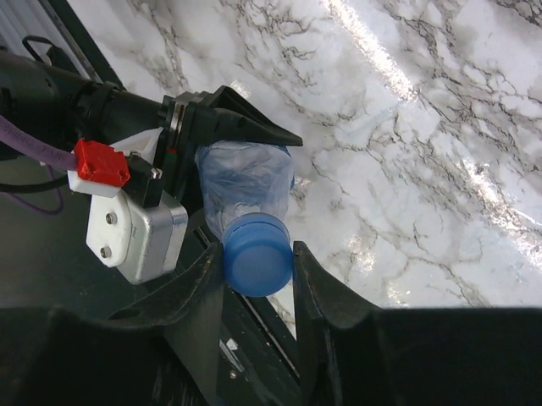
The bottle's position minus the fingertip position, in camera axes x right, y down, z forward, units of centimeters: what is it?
(-1.1, -3.7, 5.8)

